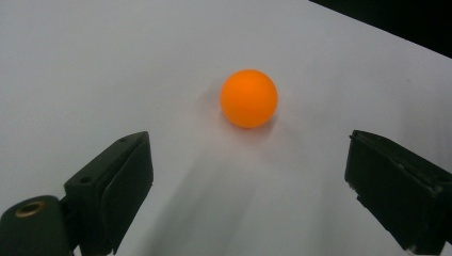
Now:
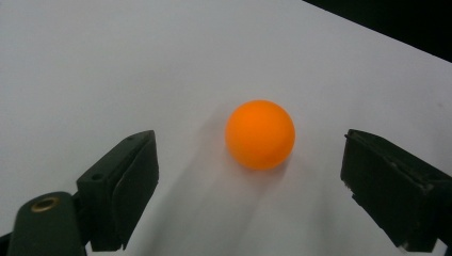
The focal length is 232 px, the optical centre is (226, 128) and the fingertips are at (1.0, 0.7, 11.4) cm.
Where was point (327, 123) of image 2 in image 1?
[309, 94]
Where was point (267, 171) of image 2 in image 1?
[256, 131]
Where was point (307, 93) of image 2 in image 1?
[292, 70]
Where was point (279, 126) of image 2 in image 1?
[264, 88]
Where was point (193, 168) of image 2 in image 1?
[191, 135]
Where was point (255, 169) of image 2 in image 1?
[246, 127]
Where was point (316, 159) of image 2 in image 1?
[298, 122]
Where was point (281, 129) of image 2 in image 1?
[266, 91]
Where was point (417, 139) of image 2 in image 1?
[387, 108]
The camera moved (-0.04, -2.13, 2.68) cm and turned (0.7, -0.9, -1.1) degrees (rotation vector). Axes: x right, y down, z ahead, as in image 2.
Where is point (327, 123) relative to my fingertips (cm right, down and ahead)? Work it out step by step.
Match in image 1: (309, 94)
Lens distortion: small
Corrected for the turn = (309, 94) rotated by (-0.7, 0.9, 1.1) degrees = (314, 98)
Parallax in y = 98 - 123 = -25 px
Pixels from centre = 98 - 128 = -30 px
Depth = (focal length * move down - pixels from centre * move ahead) / parallax = (232 * (-2.13) - (-30) * 2.68) / (-25) = (-494.16 - (-80.4)) / (-25) = -413.76 / (-25) = 16.6 cm
Right of the camera = (x - centre x) * depth / focal length = (327 - 226) * 16.6 / 232 = 7.2 cm
Down from the camera = (y - centre y) * depth / focal length = (123 - 128) * 16.6 / 232 = -0.4 cm
Offset = (right, down, depth) - fingertips = (7.2, -0.4, 16.6) - (1.0, 0.7, 11.4) = (6.2, -1.1, 5.2) cm
If I closed now, would that point be between the fingertips? no
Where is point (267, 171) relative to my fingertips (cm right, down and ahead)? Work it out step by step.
Match in image 1: (256, 131)
Lens distortion: small
Corrected for the turn = (256, 131) rotated by (-0.7, 0.9, 1.1) degrees = (260, 134)
Parallax in y = 134 - 171 = -37 px
Pixels from centre = 134 - 128 = 6 px
Depth = (focal length * move down - pixels from centre * move ahead) / parallax = (232 * (-2.13) - 6 * 2.68) / (-37) = (-494.16 - 16.08) / (-37) = -510.24 / (-37) = 13.8 cm
Right of the camera = (x - centre x) * depth / focal length = (267 - 226) * 13.8 / 232 = 2.4 cm
Down from the camera = (y - centre y) * depth / focal length = (171 - 128) * 13.8 / 232 = 2.6 cm
Offset = (right, down, depth) - fingertips = (2.4, 2.6, 13.8) - (1.0, 0.7, 11.4) = (1.4, 1.9, 2.4) cm
If I closed now, would that point be between the fingertips? no
